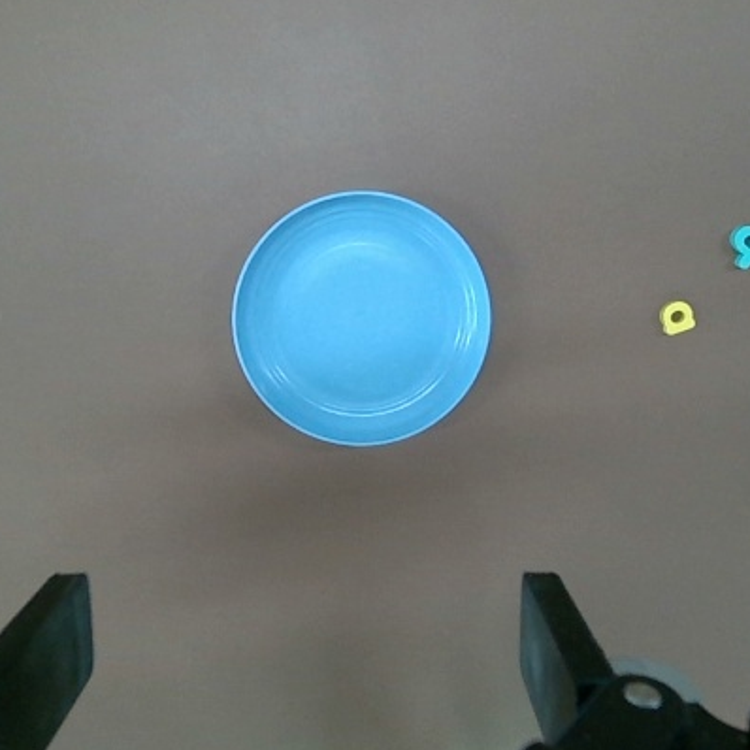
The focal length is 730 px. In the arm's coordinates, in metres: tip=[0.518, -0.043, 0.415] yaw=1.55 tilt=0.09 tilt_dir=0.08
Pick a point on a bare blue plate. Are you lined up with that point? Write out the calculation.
Bare blue plate: pixel (362, 319)
Where the gripper would land: (336, 299)
Gap right in the picture ≈ 0.020 m
Gap up in the picture ≈ -0.016 m
Picture right, in the arm's axes = (cos(yaw), sin(yaw)) = (cos(1.55), sin(1.55)) = (0.021, 1.000)
Picture up, in the arm's axes = (-sin(yaw), cos(yaw)) = (-1.000, 0.021)
Move = gap right × picture right + gap up × picture up = 0.020 × (0.021, 1.000) + (-0.016) × (-1.000, 0.021) = (0.016, 0.020) m
Target = tip + move = (0.518, -0.043) + (0.016, 0.020) = (0.534, -0.023) m
Distance to move = √(0.016² + 0.020²) = 0.026 m
Lined up (within 0.02 m)? 0.026 ≥ 0.02, so no
